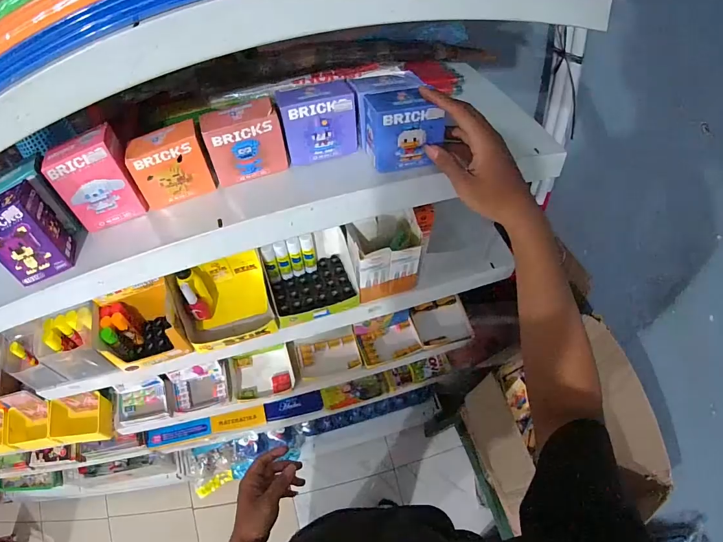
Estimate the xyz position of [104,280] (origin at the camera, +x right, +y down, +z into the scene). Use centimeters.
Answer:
(-28.1, 0.5, 37.6)

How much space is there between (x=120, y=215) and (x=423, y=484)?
138.0cm

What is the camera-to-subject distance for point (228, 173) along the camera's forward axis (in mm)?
412

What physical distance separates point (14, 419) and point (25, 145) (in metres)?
0.83

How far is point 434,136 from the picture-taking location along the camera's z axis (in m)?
0.41

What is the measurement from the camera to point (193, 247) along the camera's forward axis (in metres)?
0.39

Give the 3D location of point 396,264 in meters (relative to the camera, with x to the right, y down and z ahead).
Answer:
(0.051, -0.010, 0.574)

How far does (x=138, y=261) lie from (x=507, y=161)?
401 millimetres

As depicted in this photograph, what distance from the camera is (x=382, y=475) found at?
134.3 cm

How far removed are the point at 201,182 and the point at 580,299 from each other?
3.401 feet

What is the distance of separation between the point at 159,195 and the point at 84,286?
0.455 ft

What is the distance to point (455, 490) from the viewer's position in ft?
4.34

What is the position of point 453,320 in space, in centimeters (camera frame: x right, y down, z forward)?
(22.3, 11.1, 93.3)

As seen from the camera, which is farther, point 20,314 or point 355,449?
point 355,449

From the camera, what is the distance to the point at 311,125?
0.41m

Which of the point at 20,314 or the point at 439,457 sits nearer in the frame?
the point at 20,314

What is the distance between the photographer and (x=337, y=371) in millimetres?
858

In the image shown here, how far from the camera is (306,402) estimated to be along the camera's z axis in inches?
40.00

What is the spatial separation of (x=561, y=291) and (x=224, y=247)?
1.172 feet

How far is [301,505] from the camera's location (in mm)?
1265
